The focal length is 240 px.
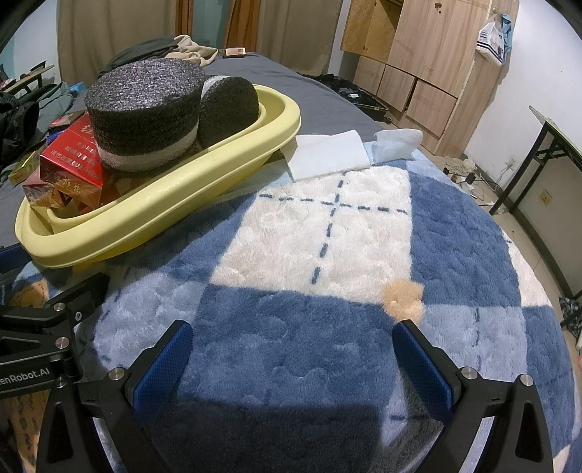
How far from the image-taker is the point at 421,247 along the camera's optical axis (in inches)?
6.36

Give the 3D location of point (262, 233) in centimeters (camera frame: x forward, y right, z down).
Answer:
(15.8, -1.9, -0.2)

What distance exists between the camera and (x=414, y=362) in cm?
8.7

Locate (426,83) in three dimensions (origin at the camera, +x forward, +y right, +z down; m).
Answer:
(1.168, 0.881, -1.034)

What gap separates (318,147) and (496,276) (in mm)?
197

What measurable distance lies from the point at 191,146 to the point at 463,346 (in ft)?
0.767

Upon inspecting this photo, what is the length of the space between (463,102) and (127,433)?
1744 millimetres

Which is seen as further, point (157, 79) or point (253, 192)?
point (253, 192)

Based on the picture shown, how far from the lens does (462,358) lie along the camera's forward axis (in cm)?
11.2

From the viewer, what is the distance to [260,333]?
0.117 metres

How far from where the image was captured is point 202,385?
9.6cm

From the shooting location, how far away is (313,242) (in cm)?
15.7

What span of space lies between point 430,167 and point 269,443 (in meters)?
0.288

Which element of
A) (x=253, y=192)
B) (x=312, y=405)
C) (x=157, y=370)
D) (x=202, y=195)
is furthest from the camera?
(x=253, y=192)

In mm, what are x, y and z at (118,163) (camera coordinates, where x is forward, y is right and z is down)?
(128, -116, -52)

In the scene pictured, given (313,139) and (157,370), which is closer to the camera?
(157,370)

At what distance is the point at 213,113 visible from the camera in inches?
6.30

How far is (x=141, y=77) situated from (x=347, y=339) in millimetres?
198

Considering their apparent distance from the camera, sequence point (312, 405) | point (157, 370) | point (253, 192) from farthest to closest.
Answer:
point (253, 192)
point (312, 405)
point (157, 370)

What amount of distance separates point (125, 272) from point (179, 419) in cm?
9.8

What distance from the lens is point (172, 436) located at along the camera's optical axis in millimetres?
76

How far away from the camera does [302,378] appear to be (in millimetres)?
104
